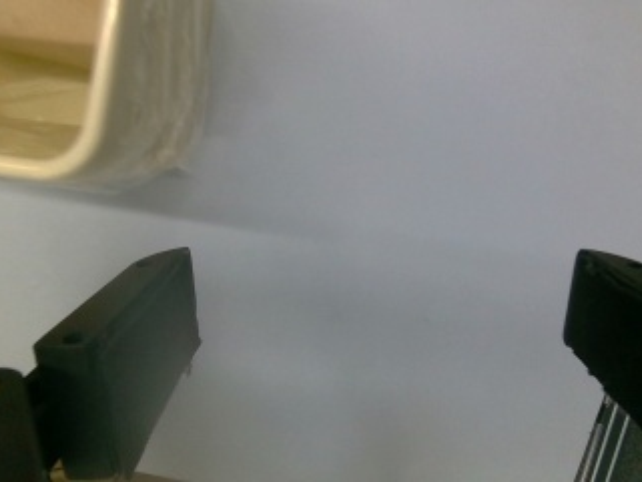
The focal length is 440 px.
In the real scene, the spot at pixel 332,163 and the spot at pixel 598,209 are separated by 219 mm, point to point.
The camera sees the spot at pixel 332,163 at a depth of 335 mm.
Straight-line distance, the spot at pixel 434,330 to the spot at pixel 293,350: 118 mm.
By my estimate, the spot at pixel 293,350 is 361 mm from the camera.
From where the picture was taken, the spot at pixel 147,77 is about 206 mm away.
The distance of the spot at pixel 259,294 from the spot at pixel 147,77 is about 192 mm.
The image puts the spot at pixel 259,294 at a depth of 353 mm.
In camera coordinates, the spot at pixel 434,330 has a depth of 358 mm.
